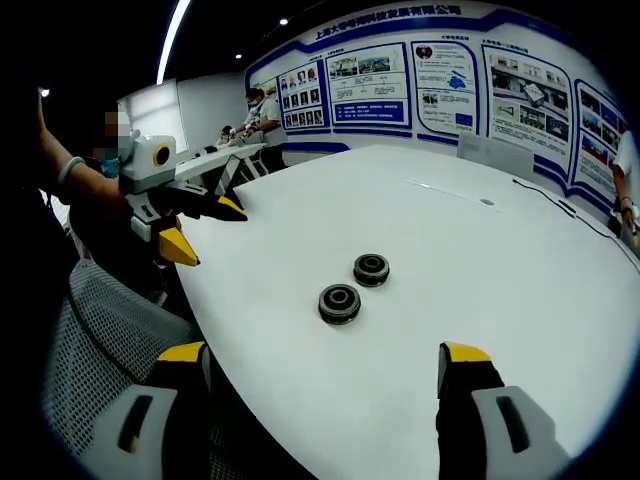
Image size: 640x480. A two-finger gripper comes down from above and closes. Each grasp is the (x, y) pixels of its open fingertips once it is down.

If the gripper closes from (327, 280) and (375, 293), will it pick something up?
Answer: No

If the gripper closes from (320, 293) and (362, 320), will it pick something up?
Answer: Yes

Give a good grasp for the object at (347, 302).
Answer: [[310, 309], [370, 304]]

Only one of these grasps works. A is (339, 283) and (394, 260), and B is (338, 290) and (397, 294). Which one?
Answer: A

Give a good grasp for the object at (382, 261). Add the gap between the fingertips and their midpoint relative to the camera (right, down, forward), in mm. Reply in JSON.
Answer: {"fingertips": [[345, 271], [396, 274]], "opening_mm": 64, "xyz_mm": [59, 32, 256]}

